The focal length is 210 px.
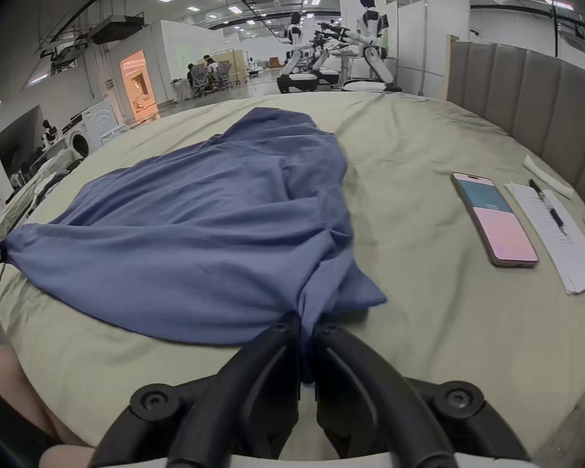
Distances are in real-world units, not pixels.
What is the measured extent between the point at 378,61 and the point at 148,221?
107.97 inches

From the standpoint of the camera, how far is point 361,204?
8.37 inches

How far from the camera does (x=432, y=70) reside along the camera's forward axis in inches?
74.41

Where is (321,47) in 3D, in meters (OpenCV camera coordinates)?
(0.577, -4.144, 3.416)

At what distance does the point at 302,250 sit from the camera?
147mm

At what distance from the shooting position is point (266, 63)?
5828 millimetres

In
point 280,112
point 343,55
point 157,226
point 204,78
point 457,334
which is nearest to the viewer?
point 457,334

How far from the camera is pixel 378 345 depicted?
115 millimetres

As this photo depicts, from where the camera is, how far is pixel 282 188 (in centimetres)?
20.8

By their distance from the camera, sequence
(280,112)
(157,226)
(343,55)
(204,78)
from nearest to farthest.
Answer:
(157,226), (280,112), (343,55), (204,78)

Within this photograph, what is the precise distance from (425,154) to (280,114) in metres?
0.281

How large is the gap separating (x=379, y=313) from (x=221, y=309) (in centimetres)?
10.6

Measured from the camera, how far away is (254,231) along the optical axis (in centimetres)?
16.6

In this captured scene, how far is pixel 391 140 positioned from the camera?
33.4 cm

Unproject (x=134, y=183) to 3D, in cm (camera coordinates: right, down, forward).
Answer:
(-24.4, -7.5, 26.0)

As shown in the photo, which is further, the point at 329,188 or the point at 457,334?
the point at 329,188

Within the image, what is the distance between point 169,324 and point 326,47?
17.366 ft

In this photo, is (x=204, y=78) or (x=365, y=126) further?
(x=204, y=78)

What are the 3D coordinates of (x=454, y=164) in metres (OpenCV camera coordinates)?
(0.268, -0.115, 0.266)

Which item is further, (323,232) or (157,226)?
(157,226)

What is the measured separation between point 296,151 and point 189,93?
7.585 metres

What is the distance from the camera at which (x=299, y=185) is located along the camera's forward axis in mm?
217

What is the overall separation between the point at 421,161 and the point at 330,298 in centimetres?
28.4
